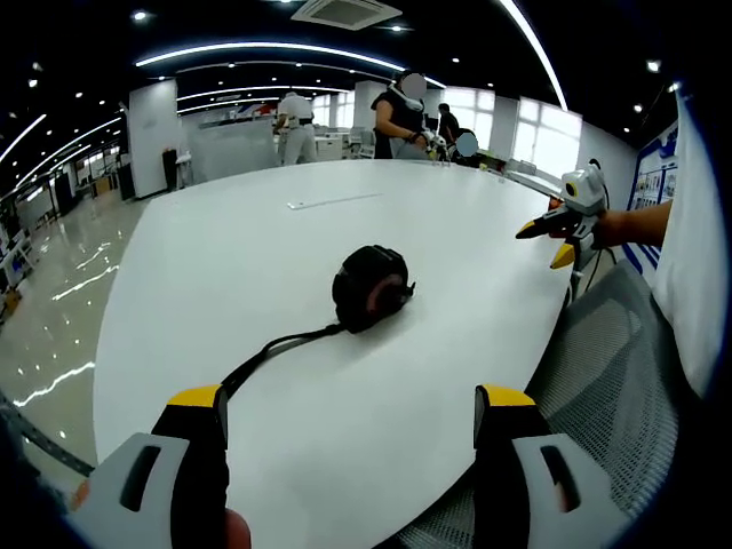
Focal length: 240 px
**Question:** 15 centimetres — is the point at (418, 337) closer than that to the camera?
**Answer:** No

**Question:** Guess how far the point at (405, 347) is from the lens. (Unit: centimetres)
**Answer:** 25.3

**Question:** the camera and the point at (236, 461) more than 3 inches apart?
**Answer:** Yes

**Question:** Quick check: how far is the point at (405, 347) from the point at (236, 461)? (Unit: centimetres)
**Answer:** 20.5

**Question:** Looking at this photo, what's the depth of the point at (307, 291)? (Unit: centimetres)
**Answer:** 31.9

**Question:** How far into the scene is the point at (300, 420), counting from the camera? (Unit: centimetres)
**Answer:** 17.8

